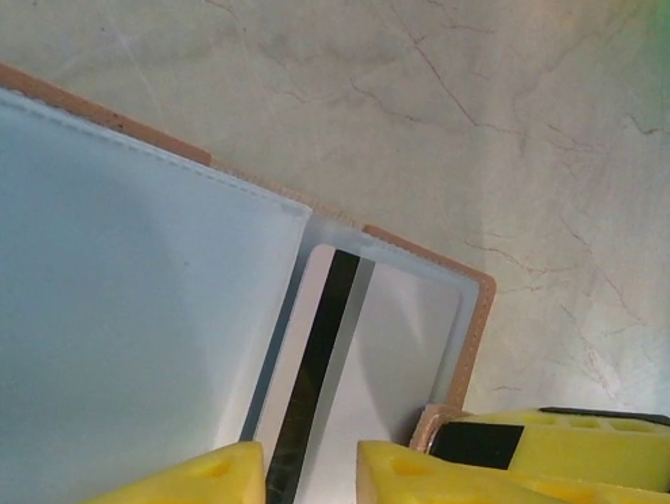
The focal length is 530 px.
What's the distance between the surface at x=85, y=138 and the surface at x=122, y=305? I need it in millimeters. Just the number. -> 25
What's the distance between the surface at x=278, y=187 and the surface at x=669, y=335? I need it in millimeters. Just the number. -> 252
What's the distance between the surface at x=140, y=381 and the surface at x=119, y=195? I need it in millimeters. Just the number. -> 30
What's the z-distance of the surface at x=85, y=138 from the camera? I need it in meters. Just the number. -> 0.074
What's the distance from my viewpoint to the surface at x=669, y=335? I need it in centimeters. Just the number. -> 27.5
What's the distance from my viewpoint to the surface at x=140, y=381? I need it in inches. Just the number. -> 3.3
